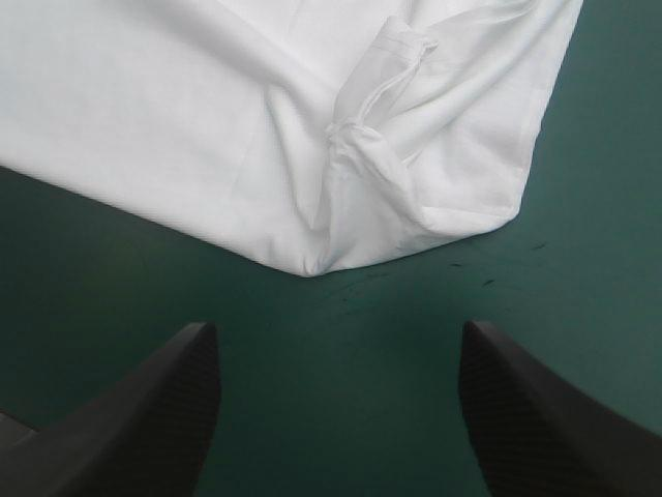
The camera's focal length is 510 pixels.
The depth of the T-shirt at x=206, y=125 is 0.32 m.
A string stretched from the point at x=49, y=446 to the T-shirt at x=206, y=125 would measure 0.27 m.
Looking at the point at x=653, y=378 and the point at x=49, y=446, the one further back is the point at x=653, y=378.
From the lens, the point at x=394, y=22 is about 0.31 m away.
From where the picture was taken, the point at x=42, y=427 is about 0.32 m away.
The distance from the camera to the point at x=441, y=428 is 0.28 m.
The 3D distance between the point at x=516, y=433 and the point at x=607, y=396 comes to 0.21 m.
